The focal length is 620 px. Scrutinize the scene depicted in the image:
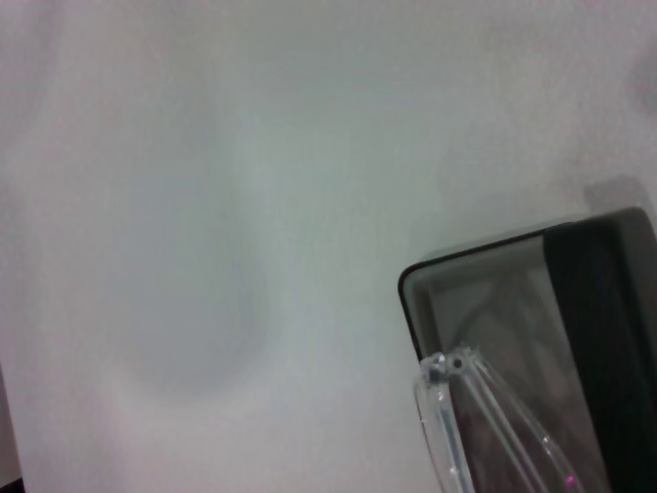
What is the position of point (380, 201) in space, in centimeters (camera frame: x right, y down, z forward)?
(1.7, -1.8, 23.2)

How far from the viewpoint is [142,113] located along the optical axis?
25.4 centimetres

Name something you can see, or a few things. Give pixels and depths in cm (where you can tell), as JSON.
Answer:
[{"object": "glasses", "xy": [452, 375]}, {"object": "case", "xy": [482, 273], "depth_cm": 21.6}]

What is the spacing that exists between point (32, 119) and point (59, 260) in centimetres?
6.0

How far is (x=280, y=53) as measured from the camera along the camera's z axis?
24.2cm

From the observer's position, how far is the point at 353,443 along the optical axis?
0.232 metres

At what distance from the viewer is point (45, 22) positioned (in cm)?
26.3

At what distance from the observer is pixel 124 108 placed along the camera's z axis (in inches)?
10.05

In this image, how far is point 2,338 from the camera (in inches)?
10.48

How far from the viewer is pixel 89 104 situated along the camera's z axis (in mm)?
258

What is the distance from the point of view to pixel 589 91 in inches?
8.52

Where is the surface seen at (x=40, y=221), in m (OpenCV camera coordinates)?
(-0.123, -0.012, 0.262)

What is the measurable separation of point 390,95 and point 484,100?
34 millimetres

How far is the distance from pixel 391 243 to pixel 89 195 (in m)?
0.127

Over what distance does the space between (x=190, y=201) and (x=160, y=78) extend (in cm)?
5.1
